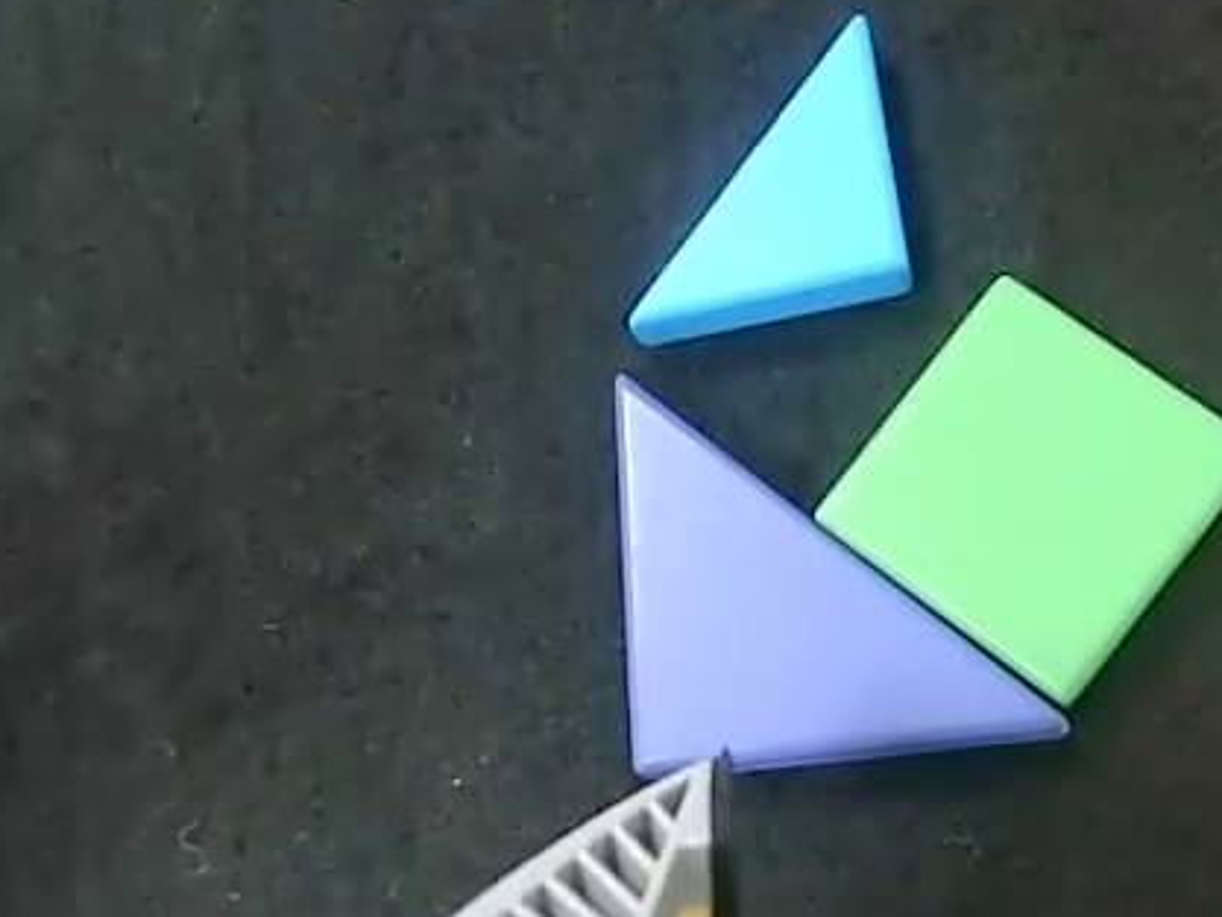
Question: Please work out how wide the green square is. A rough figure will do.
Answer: About 34mm.

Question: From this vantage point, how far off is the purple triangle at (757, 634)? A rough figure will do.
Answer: The depth is 142mm.

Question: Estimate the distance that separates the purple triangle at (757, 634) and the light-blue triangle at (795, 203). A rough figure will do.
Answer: Best guess: 51mm.

